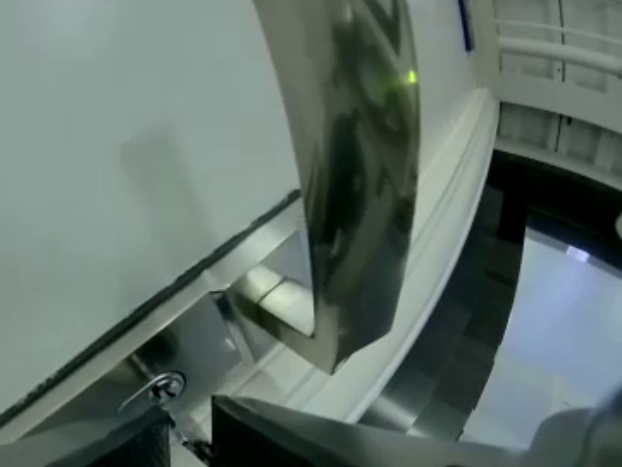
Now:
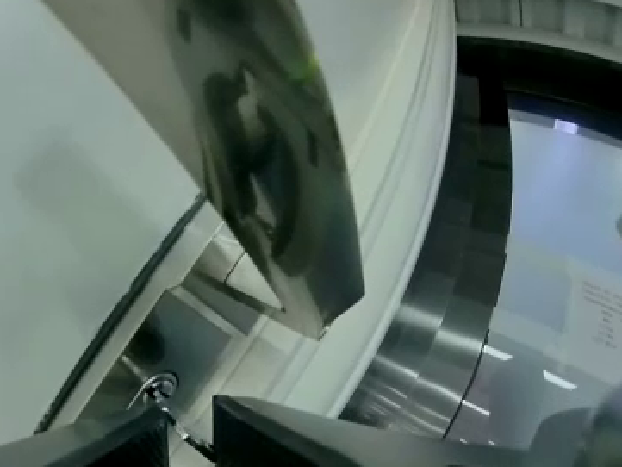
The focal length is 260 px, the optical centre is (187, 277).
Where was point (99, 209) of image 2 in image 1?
[176, 201]
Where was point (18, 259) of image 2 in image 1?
[92, 216]
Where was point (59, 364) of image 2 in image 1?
[82, 332]
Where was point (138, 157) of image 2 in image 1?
[221, 171]
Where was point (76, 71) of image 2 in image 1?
[200, 81]
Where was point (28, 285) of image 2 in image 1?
[90, 243]
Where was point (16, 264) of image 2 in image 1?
[88, 220]
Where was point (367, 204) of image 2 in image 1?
hidden
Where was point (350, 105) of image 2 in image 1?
hidden
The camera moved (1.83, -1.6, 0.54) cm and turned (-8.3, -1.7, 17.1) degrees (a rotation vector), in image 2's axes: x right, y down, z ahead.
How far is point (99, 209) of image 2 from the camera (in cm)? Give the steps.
Same point in image 1: (176, 201)
Lens distortion: small
With the camera's turn undone = (176, 201) rotated by (8.3, 1.7, -17.1) degrees = (154, 165)
Shift in x = 154 - 99 = 55 px
Pixels from centre = 154 - 187 = -33 px
Depth = (focal length * move right - pixels from centre * move ahead) / shift = (260 * 1.83 - (-33) * 0.54) / 55 = (475.8 - (-17.82)) / 55 = 493.62 / 55 = 9.0 cm
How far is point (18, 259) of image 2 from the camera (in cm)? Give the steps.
Same point in image 1: (92, 216)
Lens distortion: too large to triangulate
Estimated depth ~ 7.3 cm
